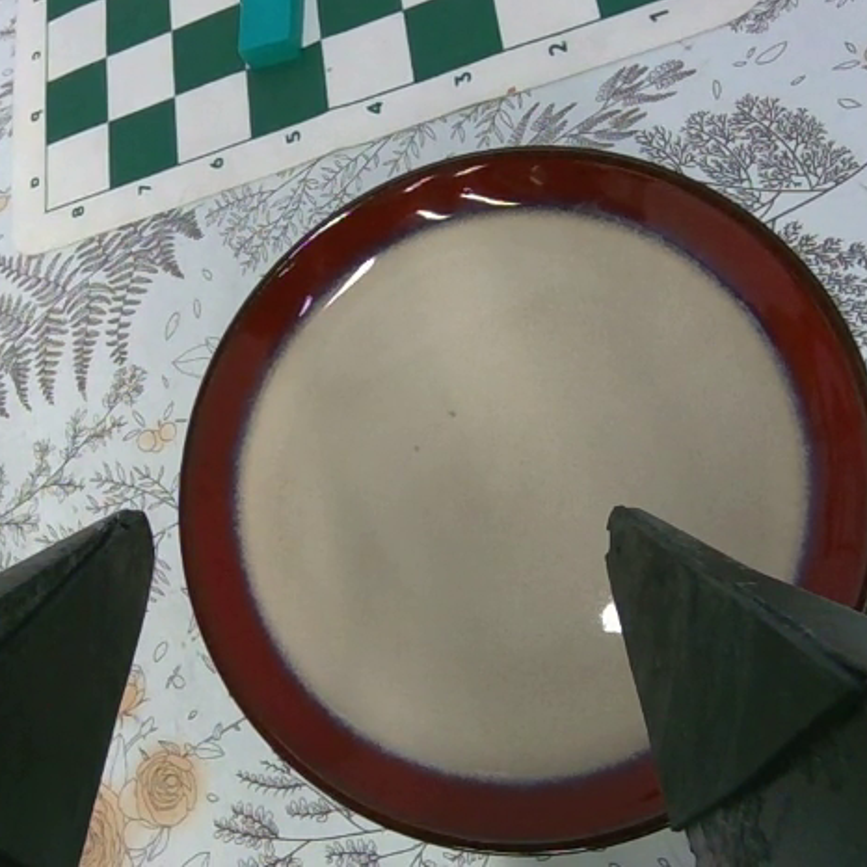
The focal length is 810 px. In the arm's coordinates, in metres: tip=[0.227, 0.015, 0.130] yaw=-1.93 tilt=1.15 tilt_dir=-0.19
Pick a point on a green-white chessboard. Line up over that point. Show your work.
Green-white chessboard: at (151, 123)
Going straight down, the gripper lands at: (500, 566)
Offset right in the image ≈ -0.161 m
Offset up in the image ≈ 0.208 m
Image right, in the arm's axes = (cos(yaw), sin(yaw)) = (cos(-1.93), sin(-1.93)) = (-0.352, -0.936)
Image up, in the arm's axes = (-sin(yaw), cos(yaw)) = (0.936, -0.352)
Move = offset right · image right + offset up · image up = -0.161 · (-0.352, -0.936) + 0.208 · (0.936, -0.352) = (0.251, 0.077) m
Goal = tip + move = (0.227, 0.015) + (0.251, 0.077) = (0.478, 0.092) m
Length of the move = √(0.251² + 0.077²) = 0.263 m
Lined up before the move (within 0.02 m)? 0.263 ≥ 0.02, so no
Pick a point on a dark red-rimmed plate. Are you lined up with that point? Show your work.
Dark red-rimmed plate: at (469, 810)
Going straight down, the gripper lands at: (500, 566)
Offset right in the image ≈ -0.007 m
Offset up in the image ≈ -0.066 m
Image right, in the arm's axes = (cos(yaw), sin(yaw)) = (cos(-1.93), sin(-1.93)) = (-0.352, -0.936)
Image up, in the arm's axes = (-sin(yaw), cos(yaw)) = (0.936, -0.352)
Move = offset right · image right + offset up · image up = -0.007 · (-0.352, -0.936) + (-0.066) · (0.936, -0.352) = (-0.059, 0.030) m
Goal = tip + move = (0.227, 0.015) + (-0.059, 0.030) = (0.168, 0.045) m
Length of the move = √((-0.059)² + 0.030²) = 0.066 m
Lined up (within 0.02 m)? 0.066 ≥ 0.02, so no
